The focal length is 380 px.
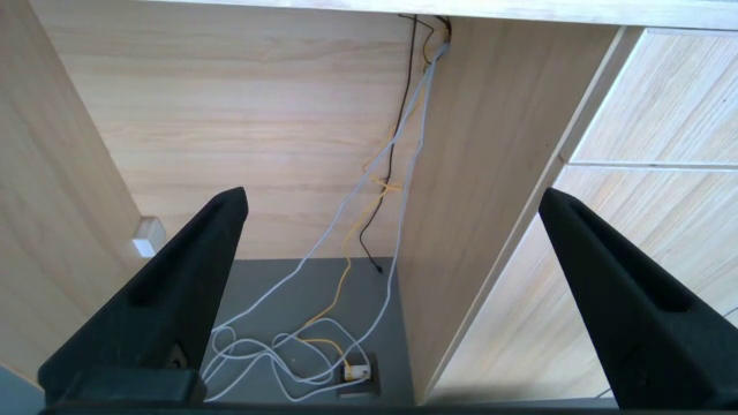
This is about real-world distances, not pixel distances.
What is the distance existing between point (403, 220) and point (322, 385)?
50.0 centimetres

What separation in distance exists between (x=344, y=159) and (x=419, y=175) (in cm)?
19.3

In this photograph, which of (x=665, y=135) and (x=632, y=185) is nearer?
(x=665, y=135)

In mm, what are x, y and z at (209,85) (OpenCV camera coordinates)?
(-348, -279, 824)

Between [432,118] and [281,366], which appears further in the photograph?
[281,366]

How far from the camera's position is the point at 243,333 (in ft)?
3.605

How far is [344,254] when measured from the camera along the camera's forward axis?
49.66 inches

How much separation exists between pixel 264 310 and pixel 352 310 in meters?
0.257

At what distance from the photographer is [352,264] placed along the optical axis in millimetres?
1250

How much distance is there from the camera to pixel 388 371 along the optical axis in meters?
1.061

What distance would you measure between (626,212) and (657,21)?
8.42 inches

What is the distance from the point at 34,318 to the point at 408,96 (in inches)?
33.12

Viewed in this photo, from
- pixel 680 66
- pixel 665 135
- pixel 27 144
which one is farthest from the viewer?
pixel 27 144

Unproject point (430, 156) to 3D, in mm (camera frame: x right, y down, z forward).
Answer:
(126, -131, 845)

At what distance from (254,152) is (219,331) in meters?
0.533

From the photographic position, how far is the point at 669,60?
28.9 centimetres

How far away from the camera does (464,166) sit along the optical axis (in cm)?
64.6

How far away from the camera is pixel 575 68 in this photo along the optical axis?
1.138 feet

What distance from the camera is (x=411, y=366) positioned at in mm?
1063

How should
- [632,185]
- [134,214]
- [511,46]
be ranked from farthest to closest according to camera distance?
[134,214] > [511,46] > [632,185]

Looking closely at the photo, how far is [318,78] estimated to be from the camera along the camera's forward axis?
826 mm

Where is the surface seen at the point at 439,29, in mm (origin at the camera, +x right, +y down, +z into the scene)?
(129, -361, 748)
